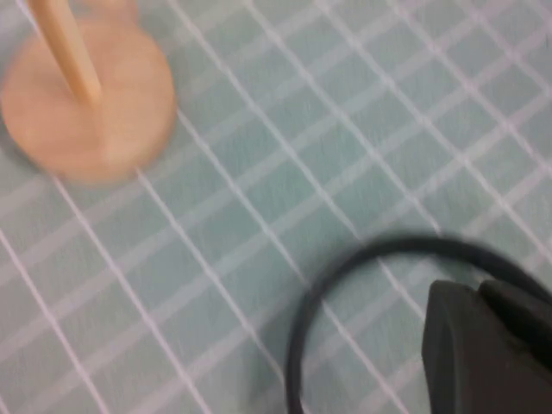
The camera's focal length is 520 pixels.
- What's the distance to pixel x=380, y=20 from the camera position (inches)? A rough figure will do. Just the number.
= 14
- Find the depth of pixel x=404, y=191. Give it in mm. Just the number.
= 320
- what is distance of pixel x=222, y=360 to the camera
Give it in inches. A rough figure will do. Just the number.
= 11
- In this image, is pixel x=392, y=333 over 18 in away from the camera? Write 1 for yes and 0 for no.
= 0
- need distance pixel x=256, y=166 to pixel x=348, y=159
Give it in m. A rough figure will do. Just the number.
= 0.06
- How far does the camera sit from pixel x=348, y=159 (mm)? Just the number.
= 327
